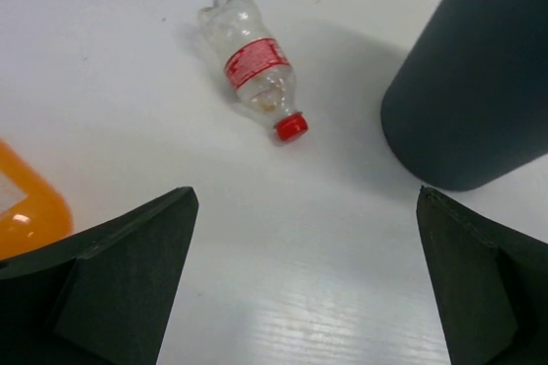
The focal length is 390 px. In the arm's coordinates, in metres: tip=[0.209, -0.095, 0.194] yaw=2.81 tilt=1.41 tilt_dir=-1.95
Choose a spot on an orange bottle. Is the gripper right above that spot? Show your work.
Orange bottle: pixel (25, 208)
Going straight down, the gripper lands at: (237, 290)
Gap right in the picture: about -0.146 m
Gap up in the picture: about 0.033 m
Picture right, in the arm's axes = (cos(yaw), sin(yaw)) = (cos(2.81), sin(2.81)) = (-0.946, 0.326)
Picture up, in the arm's axes = (-sin(yaw), cos(yaw)) = (-0.326, -0.946)
Move = gap right * picture right + gap up * picture up = -0.146 * (-0.946, 0.326) + 0.033 * (-0.326, -0.946) = (0.127, -0.079) m
New position = tip + move = (0.209, -0.095) + (0.127, -0.079) = (0.336, -0.174) m
Distance to move = sqrt(0.127^2 + (-0.079)^2) = 0.150 m
Lined up (within 0.02 m)? 0.150 >= 0.02, so no
